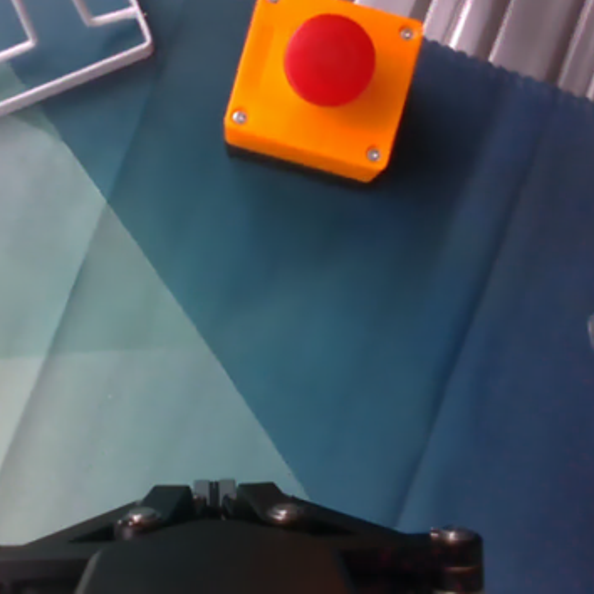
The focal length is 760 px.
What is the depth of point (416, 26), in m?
0.354
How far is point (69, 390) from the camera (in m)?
0.410
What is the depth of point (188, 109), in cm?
41.6
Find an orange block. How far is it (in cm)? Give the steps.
Pixel: (307, 71)
Edge pixels: (242, 60), (404, 105)
Span in the image = √((404 − 242)² + (105 − 60)²) = 168 px
Physical span ≈ 7.8 cm
Distance = focal length × physical span ÷ span in the image = 760 × 7.8 ÷ 168 = 35.3 cm
